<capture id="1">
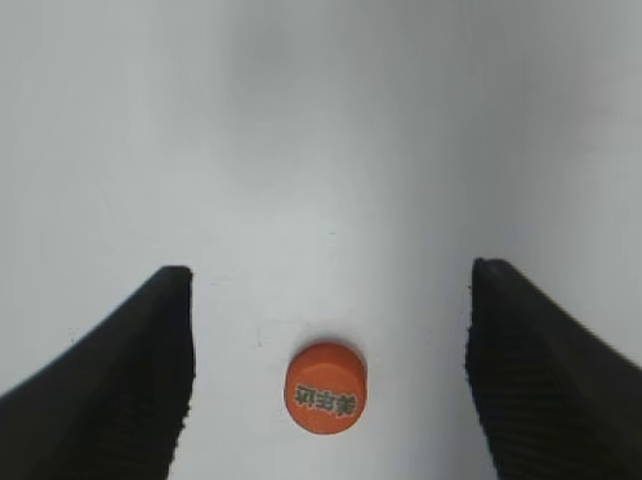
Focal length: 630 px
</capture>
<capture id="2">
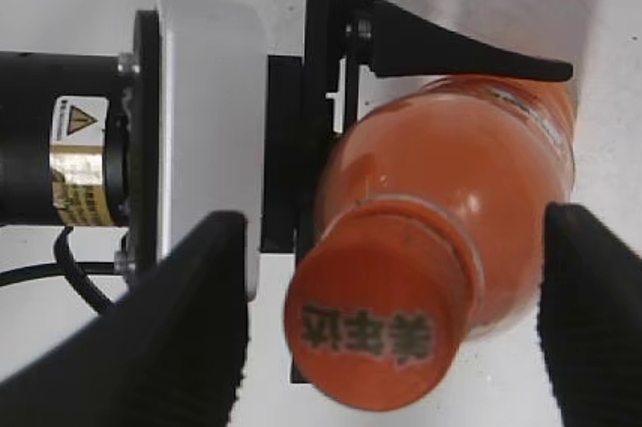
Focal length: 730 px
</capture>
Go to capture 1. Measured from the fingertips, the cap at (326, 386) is eleven centimetres away.
